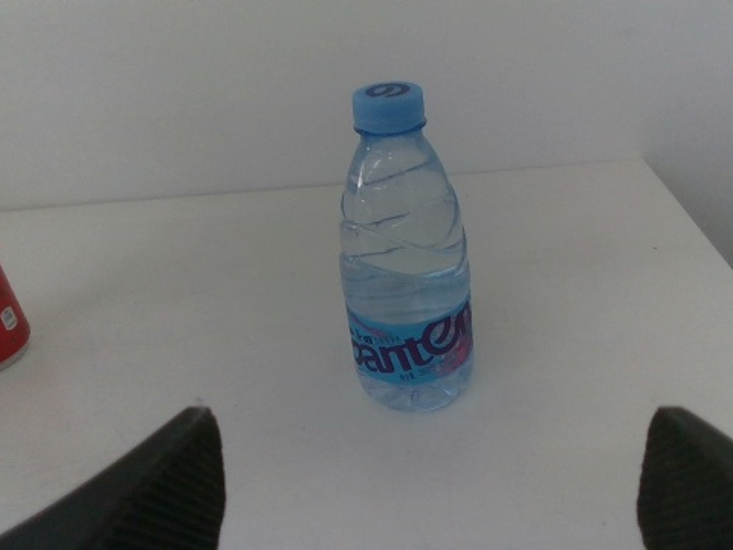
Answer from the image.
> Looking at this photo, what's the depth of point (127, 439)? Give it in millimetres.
369 mm
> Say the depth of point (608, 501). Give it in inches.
11.9 in
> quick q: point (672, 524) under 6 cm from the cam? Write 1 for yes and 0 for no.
0
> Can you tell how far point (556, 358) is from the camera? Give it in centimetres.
39.4 cm
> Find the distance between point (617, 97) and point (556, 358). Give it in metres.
0.313 m
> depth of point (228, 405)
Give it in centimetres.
38.5 cm
